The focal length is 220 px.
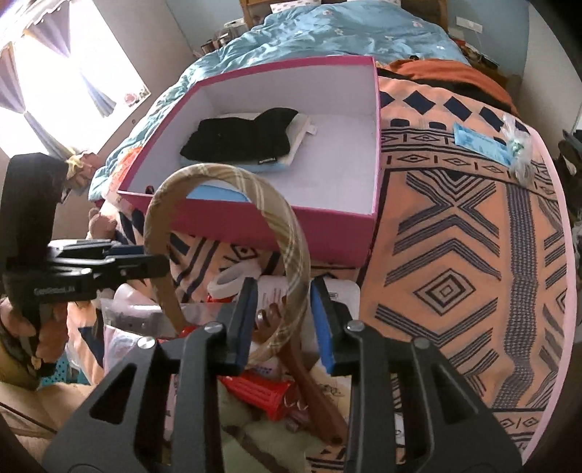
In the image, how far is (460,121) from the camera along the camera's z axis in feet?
0.833

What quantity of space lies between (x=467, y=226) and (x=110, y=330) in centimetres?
43.8

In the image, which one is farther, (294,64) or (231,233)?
(294,64)

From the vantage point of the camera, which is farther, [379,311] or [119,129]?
[119,129]

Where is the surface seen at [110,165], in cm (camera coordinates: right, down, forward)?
(-85.5, -31.0, 83.6)

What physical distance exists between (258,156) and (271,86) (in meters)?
0.132

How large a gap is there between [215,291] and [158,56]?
2768 millimetres

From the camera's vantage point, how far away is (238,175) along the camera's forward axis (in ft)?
0.385

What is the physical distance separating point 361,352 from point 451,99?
1.547 feet

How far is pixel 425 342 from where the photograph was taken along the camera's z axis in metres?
0.062

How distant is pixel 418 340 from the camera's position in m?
0.064

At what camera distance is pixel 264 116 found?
0.304 m

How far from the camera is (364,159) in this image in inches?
10.46

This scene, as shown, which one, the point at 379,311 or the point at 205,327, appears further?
the point at 379,311

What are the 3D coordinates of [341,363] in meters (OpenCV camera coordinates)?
(0.020, 0.045, 0.063)

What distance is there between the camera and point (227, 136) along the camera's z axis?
1.046 ft

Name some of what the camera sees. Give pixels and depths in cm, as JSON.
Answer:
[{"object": "patterned cloth", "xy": [455, 255], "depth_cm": 18.2}]

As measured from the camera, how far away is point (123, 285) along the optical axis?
23.7cm
